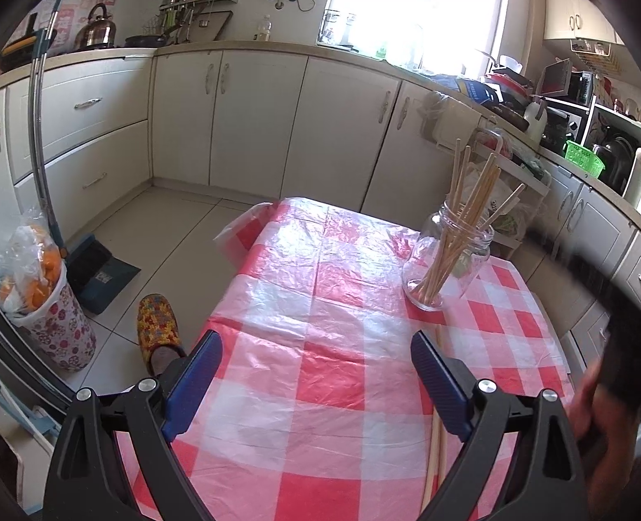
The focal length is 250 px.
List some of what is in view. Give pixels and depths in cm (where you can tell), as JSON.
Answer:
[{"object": "red-and-white checked tablecloth", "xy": [317, 325], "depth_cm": 23.3}, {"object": "patterned slipper", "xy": [159, 329], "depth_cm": 48.6}, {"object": "full bin", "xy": [49, 317]}, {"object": "clear glass jar", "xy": [449, 263]}, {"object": "dustpan", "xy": [103, 276], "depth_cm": 60.8}]

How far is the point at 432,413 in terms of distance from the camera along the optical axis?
0.586ft

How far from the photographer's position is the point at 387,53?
109.5 centimetres

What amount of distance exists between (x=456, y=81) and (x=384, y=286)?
1.119m

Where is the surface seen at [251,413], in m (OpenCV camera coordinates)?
(-0.048, 0.107, 0.151)

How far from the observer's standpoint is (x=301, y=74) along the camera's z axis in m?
0.806

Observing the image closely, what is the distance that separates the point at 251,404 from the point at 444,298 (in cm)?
23.5

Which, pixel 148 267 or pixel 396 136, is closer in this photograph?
pixel 148 267

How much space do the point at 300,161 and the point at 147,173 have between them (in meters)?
0.838

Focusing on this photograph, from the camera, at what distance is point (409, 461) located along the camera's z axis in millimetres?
141

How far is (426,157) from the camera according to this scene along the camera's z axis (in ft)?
3.058

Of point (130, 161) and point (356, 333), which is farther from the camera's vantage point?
point (130, 161)

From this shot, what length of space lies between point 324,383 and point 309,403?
0.89 inches

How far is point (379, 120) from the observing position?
2.918 ft

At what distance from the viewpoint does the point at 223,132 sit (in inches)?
38.37

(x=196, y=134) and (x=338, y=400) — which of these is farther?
(x=196, y=134)

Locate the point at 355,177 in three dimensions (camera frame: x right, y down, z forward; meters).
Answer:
(0.152, -0.358, 1.057)

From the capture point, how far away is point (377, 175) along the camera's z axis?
1031 mm
